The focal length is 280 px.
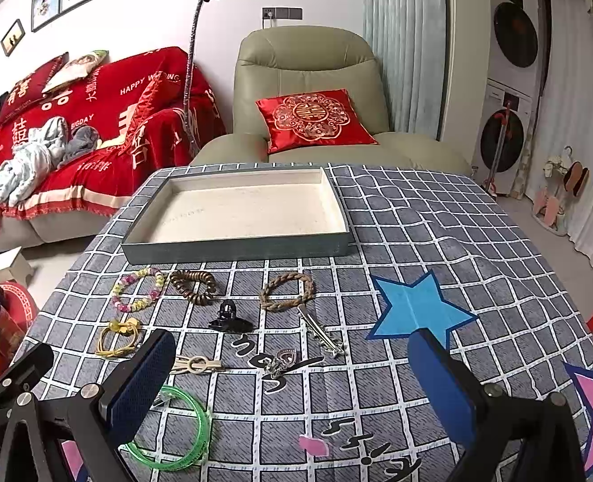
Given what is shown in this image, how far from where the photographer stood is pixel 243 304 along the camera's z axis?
27.6 cm

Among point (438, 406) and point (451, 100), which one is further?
point (451, 100)

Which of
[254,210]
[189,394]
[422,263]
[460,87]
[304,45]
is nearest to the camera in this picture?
[189,394]

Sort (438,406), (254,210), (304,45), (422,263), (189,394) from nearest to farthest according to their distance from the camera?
(438,406) → (189,394) → (422,263) → (254,210) → (304,45)

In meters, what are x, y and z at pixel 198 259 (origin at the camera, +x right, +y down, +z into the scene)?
(-0.121, 0.022, 0.324)

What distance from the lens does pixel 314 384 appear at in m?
0.205

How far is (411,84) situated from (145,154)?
48.33 inches

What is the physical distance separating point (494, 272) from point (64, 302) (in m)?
0.574

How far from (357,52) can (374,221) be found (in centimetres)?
126.0

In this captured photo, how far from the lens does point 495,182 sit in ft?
5.465

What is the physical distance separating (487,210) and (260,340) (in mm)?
485

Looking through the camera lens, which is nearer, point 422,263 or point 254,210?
point 422,263

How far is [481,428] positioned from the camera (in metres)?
0.048

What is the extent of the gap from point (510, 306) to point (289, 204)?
35.8 cm

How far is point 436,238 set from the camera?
1.186 feet

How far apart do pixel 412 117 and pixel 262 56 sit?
2.632 feet

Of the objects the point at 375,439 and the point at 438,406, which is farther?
the point at 375,439

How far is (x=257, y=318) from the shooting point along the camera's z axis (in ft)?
0.860

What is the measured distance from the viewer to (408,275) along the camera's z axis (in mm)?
309

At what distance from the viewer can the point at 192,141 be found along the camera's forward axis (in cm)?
94.4

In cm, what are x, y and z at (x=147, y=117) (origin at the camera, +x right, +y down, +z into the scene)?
(-62.9, -53.4, 96.2)

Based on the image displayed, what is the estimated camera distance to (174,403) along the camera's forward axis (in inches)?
7.21

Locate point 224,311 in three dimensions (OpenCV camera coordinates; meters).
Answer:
(-0.066, 0.064, 0.240)
